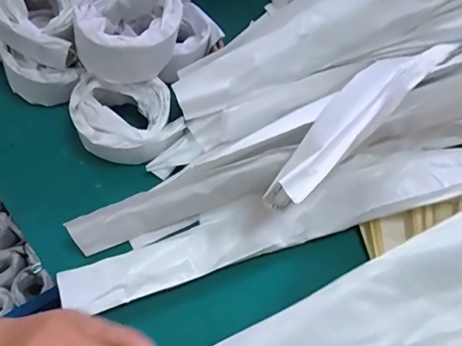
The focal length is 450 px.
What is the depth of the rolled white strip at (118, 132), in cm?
43.8
